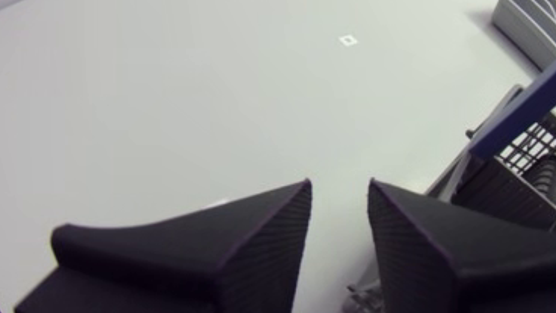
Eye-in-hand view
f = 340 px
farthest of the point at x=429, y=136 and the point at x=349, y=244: The point at x=429, y=136.
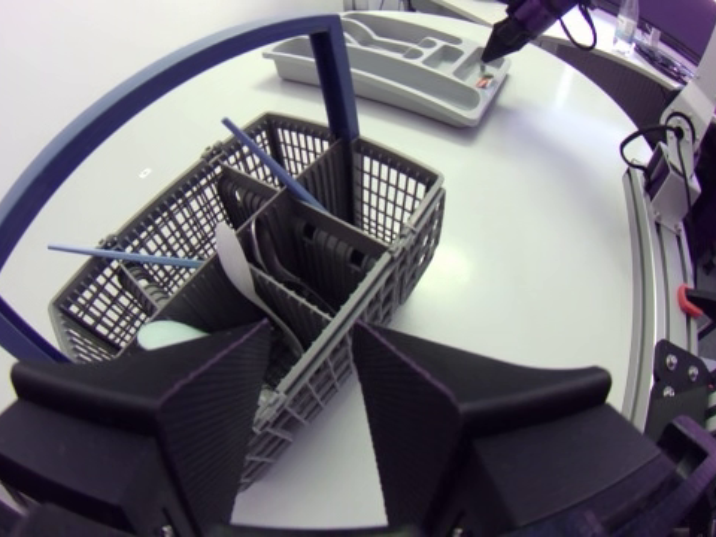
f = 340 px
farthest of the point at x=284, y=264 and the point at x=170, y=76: The point at x=284, y=264.
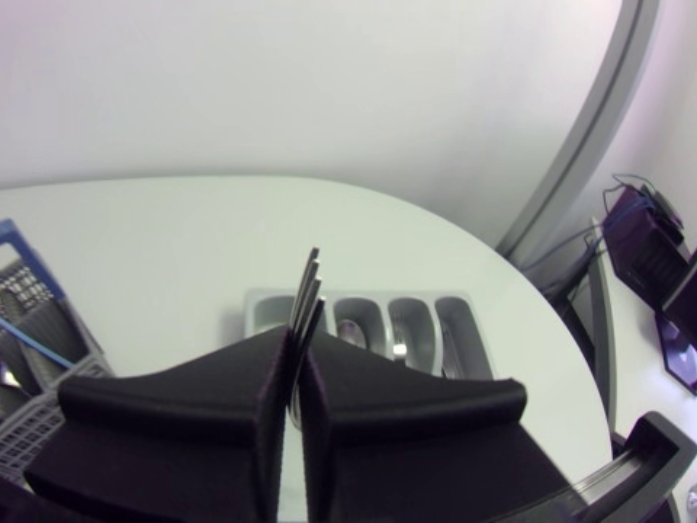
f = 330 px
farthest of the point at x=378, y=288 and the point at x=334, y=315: The point at x=378, y=288.
